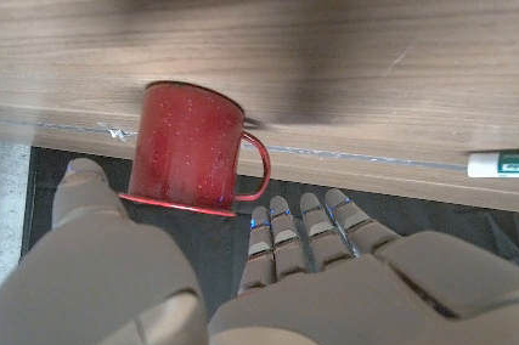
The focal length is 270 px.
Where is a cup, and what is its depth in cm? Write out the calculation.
Pixel: (189, 145)
Endpoints: (189, 210), (217, 92)
Size in the image = sqrt((217 - 189)**2 + (210 - 92)**2) = 121 px
Real size ~ 7.8 cm
Depth = focal length * real size / size in the image = 270 * 7.8 / 121 = 17.4 cm
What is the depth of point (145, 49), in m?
0.15
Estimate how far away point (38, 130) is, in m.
0.48
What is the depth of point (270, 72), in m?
0.15
